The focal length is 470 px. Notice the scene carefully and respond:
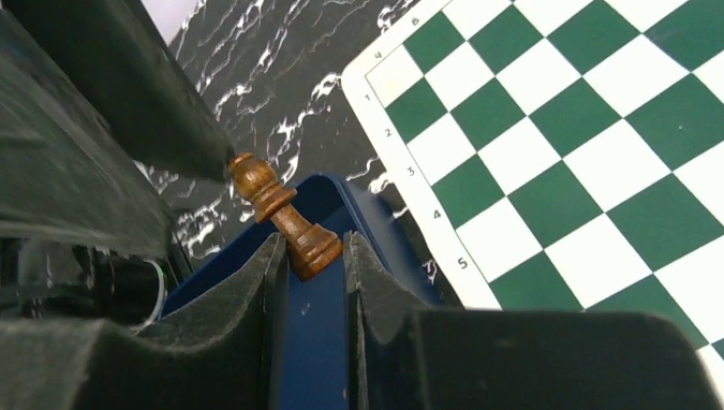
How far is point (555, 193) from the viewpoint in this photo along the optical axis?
0.27m

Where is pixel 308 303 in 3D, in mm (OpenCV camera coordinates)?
(-40, 72, 342)

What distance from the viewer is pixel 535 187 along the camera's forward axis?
0.902 feet

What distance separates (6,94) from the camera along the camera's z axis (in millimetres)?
88

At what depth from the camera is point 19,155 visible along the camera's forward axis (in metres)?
0.09

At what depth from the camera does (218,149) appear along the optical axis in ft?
0.46

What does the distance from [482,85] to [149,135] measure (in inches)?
9.02

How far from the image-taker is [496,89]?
301mm

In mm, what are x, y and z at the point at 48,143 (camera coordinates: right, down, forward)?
(-65, -13, 93)

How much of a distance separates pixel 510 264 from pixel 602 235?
1.99 inches

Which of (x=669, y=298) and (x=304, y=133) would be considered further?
(x=304, y=133)

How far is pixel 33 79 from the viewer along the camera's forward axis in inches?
3.42

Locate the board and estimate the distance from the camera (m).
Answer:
(635, 88), 0.258 m

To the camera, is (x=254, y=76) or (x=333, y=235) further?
(x=254, y=76)

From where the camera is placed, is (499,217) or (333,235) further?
(499,217)

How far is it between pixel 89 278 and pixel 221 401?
0.33 metres

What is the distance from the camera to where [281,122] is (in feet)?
1.32

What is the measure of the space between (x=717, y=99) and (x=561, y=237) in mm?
101
